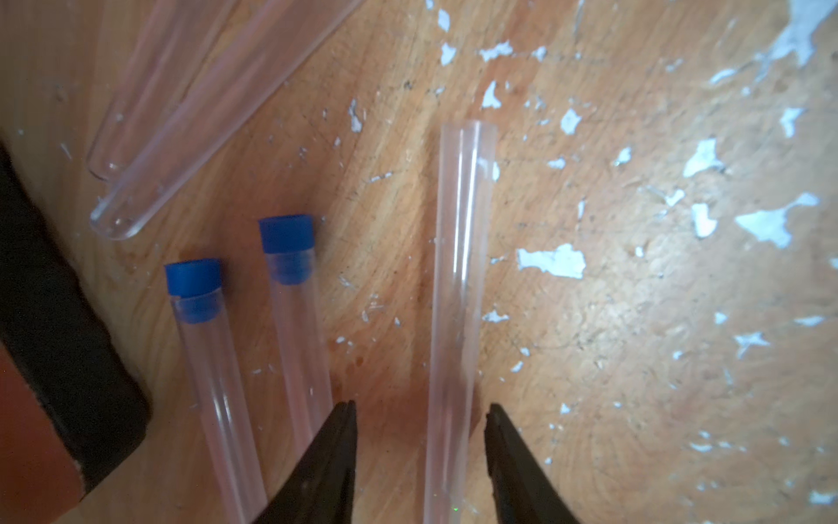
Suppose something hits the test tube at (x=467, y=140) on the side next to the blue stopper at (x=193, y=277). Does the test tube at (x=467, y=140) move right or left in the image? -> Right.
To avoid crossing, the arm entering from the image's left edge should take which object, the blue stopper at (x=193, y=277) or the test tube at (x=467, y=140)? -> The blue stopper.
